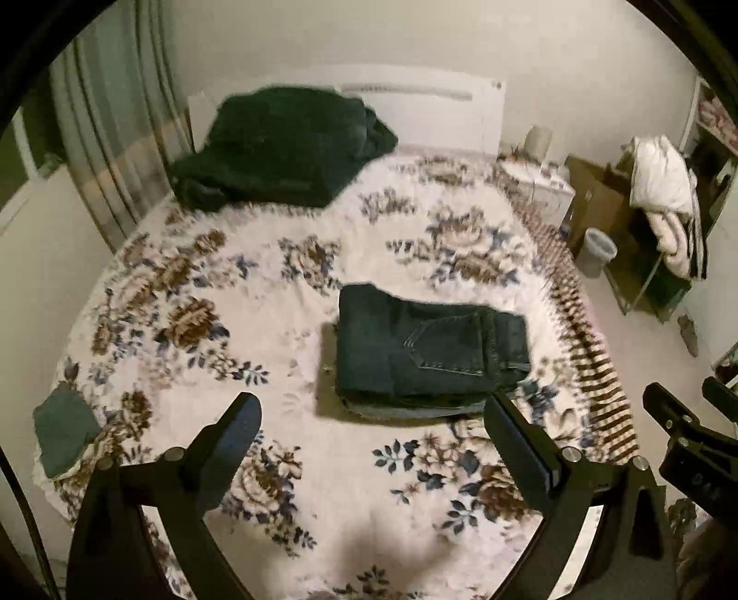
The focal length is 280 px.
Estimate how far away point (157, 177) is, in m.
1.28
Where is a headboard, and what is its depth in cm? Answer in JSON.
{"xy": [434, 109], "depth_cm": 142.2}
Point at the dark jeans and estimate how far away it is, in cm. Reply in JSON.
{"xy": [408, 359], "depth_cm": 51.4}
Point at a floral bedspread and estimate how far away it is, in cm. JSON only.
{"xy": [208, 309], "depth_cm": 75.8}
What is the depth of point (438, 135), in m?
1.54
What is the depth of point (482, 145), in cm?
156.5
